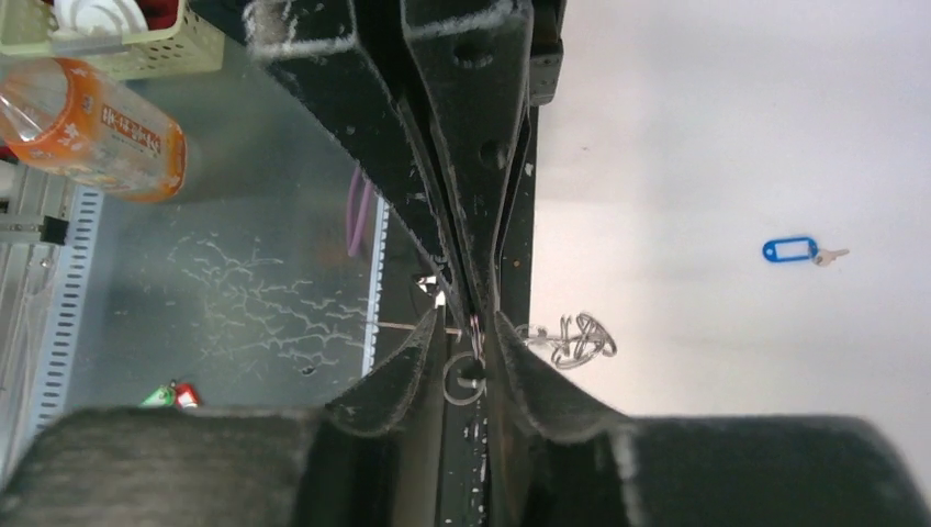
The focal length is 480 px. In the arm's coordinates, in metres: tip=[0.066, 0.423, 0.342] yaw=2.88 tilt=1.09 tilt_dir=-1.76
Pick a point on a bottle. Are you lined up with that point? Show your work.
Bottle: pixel (82, 129)
Going straight down, the gripper lands at: (467, 319)
Offset right in the picture ≈ -0.359 m
Offset up in the picture ≈ 0.179 m
Picture right, in the arm's axes = (cos(yaw), sin(yaw)) = (cos(2.88), sin(2.88)) = (-0.966, 0.259)
Picture up, in the arm's axes = (-sin(yaw), cos(yaw)) = (-0.259, -0.966)
Move = offset right × picture right + offset up × picture up = -0.359 × (-0.966, 0.259) + 0.179 × (-0.259, -0.966) = (0.300, -0.266) m
Goal = tip + move = (0.066, 0.423) + (0.300, -0.266) = (0.366, 0.157) m
Length of the move = √(0.300² + (-0.266)²) = 0.401 m
Lined up (within 0.02 m)? 0.401 ≥ 0.02, so no
